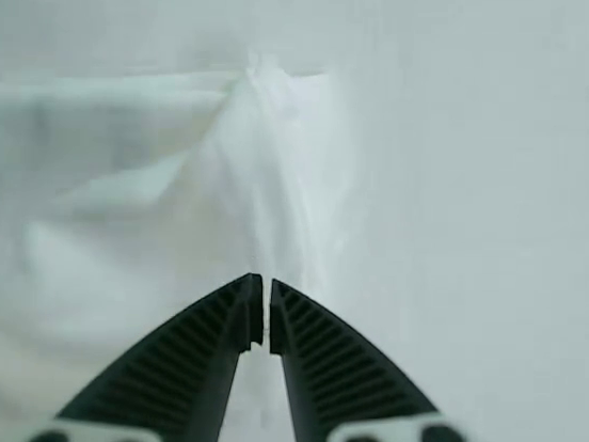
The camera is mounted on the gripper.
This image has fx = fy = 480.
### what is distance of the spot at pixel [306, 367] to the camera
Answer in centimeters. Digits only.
9.7

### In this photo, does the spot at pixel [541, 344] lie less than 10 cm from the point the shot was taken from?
nope

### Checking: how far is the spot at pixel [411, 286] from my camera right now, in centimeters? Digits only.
20.4

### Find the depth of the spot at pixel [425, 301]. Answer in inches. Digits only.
8.1

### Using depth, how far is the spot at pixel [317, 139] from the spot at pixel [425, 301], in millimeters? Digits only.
82

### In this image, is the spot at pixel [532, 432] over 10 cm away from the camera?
yep

